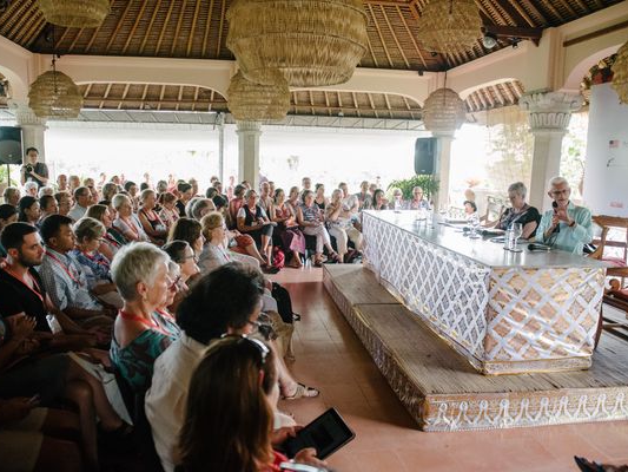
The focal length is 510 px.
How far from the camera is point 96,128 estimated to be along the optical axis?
16.4m

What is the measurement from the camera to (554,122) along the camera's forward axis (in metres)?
8.28

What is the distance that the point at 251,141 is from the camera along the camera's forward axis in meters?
11.2

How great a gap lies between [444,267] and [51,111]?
225 inches

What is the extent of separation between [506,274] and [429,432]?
4.08 ft

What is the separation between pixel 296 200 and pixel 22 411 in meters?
7.29

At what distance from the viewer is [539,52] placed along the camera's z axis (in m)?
8.39

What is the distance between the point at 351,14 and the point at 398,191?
802 cm

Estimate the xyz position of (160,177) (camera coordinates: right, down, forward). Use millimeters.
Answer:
(-5803, -2209, 19337)

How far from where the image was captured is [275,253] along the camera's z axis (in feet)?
28.6

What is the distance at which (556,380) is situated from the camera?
382 centimetres

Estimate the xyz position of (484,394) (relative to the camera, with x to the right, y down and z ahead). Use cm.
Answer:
(118, 110, 359)

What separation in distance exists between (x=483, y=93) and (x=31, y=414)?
1443 centimetres

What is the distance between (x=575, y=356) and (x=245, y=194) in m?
5.63

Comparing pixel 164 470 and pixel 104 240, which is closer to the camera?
pixel 164 470

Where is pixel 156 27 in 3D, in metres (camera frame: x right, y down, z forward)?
(-3.16, -4.16, 10.22)

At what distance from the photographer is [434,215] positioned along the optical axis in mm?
7215

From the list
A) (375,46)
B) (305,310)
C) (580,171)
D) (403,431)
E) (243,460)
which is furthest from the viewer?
(580,171)

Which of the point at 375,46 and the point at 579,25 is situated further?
the point at 375,46

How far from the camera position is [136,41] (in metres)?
10.5

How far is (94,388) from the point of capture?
263 cm

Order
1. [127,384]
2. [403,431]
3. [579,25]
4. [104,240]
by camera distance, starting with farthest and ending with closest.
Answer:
[579,25]
[104,240]
[403,431]
[127,384]

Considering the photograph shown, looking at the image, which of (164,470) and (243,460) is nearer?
(243,460)
